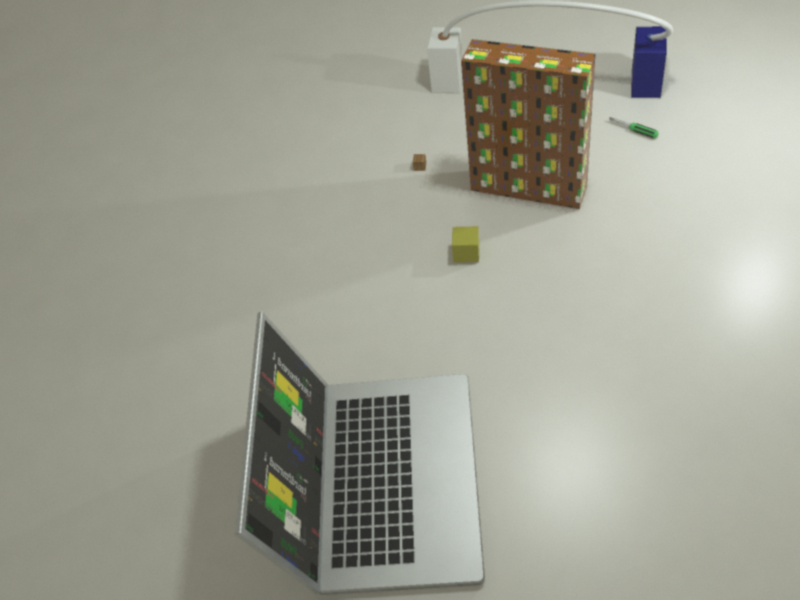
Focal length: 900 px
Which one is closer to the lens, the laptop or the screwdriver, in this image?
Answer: I'd say the laptop.
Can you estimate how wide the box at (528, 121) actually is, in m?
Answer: I'd put it at 0.21 meters.
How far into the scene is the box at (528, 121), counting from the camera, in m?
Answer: I'd say 1.46 meters.
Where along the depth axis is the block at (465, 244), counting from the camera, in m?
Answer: The block at (465, 244) sits about 1.49 meters away.
